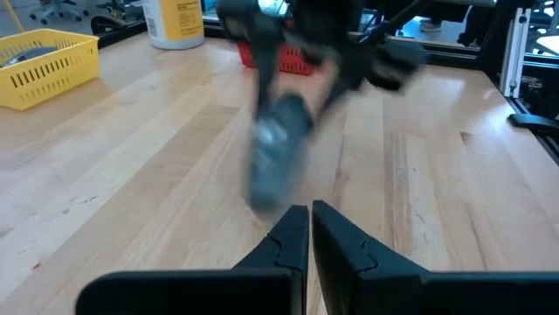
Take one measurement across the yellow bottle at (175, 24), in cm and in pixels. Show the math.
Actual size ~ 10.4 cm
Edge pixels: (147, 24), (203, 24)
Apparent size = 203 - 147 = 56 px
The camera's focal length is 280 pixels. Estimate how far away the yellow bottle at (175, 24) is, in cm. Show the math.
Depth = focal length * actual size / apparent size = 280 * 10.4 / 56 = 52.0 cm
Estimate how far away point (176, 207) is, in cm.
24.1
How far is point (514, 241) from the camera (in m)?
0.22
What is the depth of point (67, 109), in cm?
36.5
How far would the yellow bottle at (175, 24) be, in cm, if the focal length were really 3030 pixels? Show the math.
Depth = focal length * actual size / apparent size = 3030 * 10.4 / 56 = 562.7 cm
